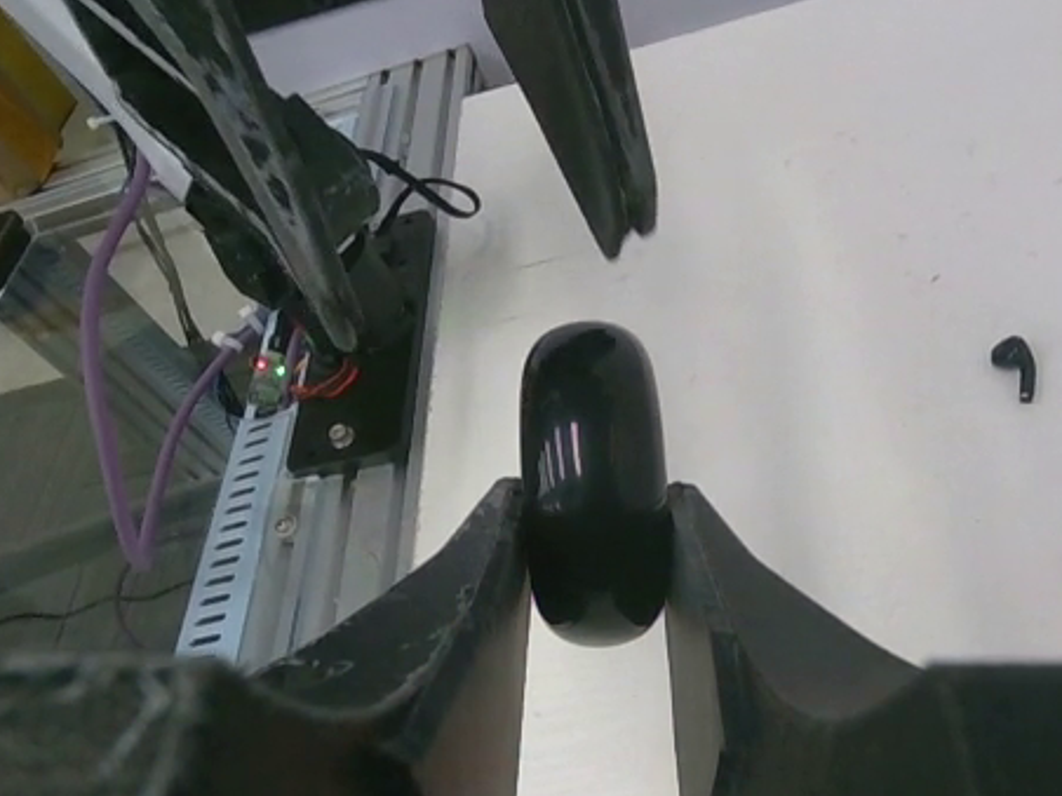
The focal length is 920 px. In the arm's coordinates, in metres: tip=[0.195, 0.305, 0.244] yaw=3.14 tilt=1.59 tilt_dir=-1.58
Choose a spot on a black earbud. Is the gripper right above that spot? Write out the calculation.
Black earbud: pixel (1011, 355)
Where the gripper would land: (600, 499)
Offset right in the picture: about 0.124 m
Offset up in the picture: about 0.192 m
Picture right, in the arm's axes = (cos(yaw), sin(yaw)) = (cos(3.14), sin(3.14)) = (-1.000, 0.002)
Picture up, in the arm's axes = (-sin(yaw), cos(yaw)) = (-0.002, -1.000)
Move = offset right * picture right + offset up * picture up = 0.124 * (-1.000, 0.002) + 0.192 * (-0.002, -1.000) = (-0.124, -0.192) m
New position = tip + move = (0.195, 0.305) + (-0.124, -0.192) = (0.071, 0.113) m
Distance to move = sqrt((-0.124)^2 + (-0.192)^2) = 0.229 m
Lined up (within 0.02 m)? 0.229 >= 0.02, so no
